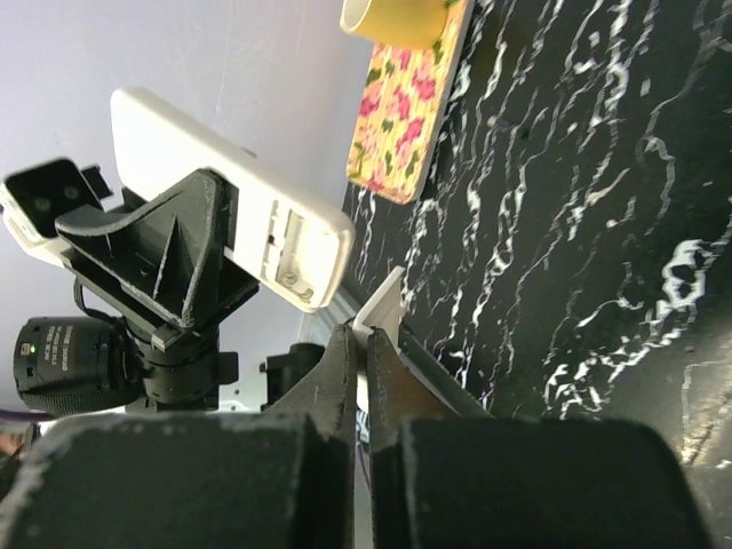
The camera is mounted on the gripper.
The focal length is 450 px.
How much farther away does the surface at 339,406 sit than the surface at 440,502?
5.1 centimetres.
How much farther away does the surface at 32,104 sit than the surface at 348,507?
50.3 centimetres.
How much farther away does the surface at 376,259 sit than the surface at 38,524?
60.1 centimetres.
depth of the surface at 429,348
50.6 centimetres.
